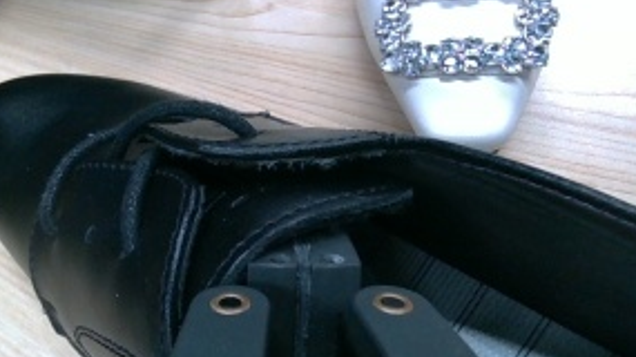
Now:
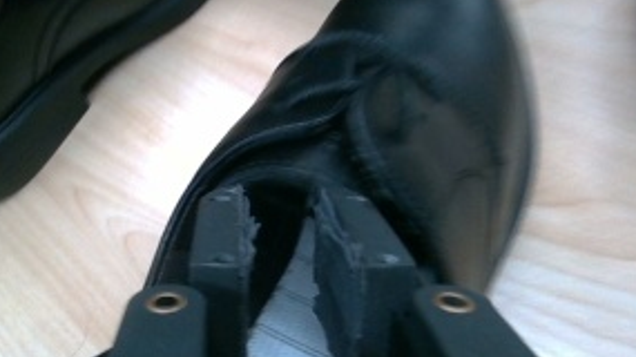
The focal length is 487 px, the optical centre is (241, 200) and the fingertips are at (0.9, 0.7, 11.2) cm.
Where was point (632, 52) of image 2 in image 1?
[346, 54]
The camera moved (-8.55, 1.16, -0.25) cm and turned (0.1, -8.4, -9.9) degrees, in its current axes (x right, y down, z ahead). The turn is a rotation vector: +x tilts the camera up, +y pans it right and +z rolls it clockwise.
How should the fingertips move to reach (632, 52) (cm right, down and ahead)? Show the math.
In image 1: (346, 54)
Lens distortion: small
With the camera's turn undone = (346, 54) rotated by (-0.1, 8.4, 9.9) degrees = (448, 75)
Disparity in x = 448 - 632 = -184 px
Pixels from centre = 448 - 241 = 207 px
Depth = (focal length * move right - pixels from centre * move ahead) / disparity = (487 * (-8.55) - 207 * (-0.25)) / (-184) = (-4163.85 - (-51.75)) / (-184) = -4112.1 / (-184) = 22.3 cm
Right of the camera ≈ 18.1 cm
Down from the camera ≈ -6.9 cm
Offset = (right, down, depth) - fingertips = (18.1, -6.9, 22.3) - (0.9, 0.7, 11.2) = (17.2, -7.6, 11.1) cm
Between the fingers? no
